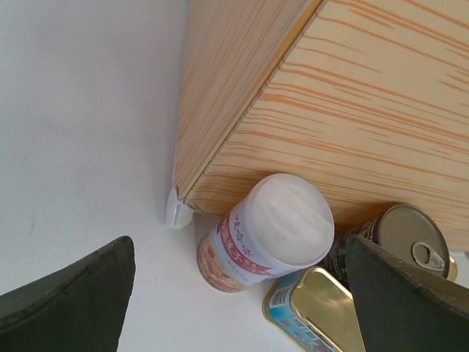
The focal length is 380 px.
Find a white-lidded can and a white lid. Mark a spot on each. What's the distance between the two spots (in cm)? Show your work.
White-lidded can: pixel (276, 233), depth ≈ 24.1 cm
White lid: pixel (290, 218), depth ≈ 24.7 cm
Difference in the image plane ≈ 1.3 cm
Depth difference = 24.7 - 24.1 = 0.6 cm
Straight-line distance = sqrt(difference in the image plane^2 + depth difference^2) = sqrt(1.3^2 + 0.6^2) = 1.4 cm
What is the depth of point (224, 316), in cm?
33.2
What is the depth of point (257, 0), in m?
0.209
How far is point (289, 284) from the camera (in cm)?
33.1
